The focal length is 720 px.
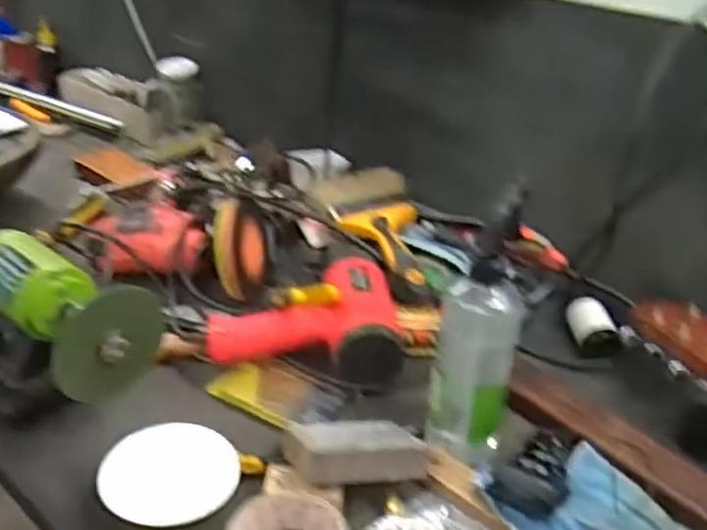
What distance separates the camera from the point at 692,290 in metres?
0.740

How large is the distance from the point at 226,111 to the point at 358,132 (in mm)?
353

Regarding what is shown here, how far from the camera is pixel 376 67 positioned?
0.930m

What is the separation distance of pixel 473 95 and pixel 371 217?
21.7 centimetres

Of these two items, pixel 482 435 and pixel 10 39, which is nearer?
pixel 482 435

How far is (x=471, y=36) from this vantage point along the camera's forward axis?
898 millimetres

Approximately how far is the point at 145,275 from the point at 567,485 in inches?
19.74

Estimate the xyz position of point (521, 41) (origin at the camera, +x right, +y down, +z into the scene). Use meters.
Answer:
(0.206, -0.273, 0.881)

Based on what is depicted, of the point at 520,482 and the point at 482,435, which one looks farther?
the point at 482,435

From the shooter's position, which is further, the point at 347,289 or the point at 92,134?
the point at 92,134

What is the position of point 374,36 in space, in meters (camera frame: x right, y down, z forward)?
(0.027, -0.289, 0.912)

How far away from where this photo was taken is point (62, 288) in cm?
65.1

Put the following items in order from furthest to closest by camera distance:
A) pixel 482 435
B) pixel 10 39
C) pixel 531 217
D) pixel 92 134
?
pixel 10 39, pixel 92 134, pixel 531 217, pixel 482 435

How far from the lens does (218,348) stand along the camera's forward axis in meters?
0.690

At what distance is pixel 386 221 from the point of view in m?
0.862

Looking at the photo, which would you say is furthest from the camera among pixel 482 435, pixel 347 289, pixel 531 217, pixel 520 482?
pixel 531 217

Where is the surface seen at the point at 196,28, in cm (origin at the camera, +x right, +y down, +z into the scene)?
(-25.6, -38.6, 117.8)

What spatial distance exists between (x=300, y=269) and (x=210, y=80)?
0.462 meters

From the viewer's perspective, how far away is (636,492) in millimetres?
586

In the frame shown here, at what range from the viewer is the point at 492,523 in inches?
22.24

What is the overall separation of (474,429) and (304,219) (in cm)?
38.4

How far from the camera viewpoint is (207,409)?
67.6 centimetres

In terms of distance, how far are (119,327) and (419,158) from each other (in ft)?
1.649
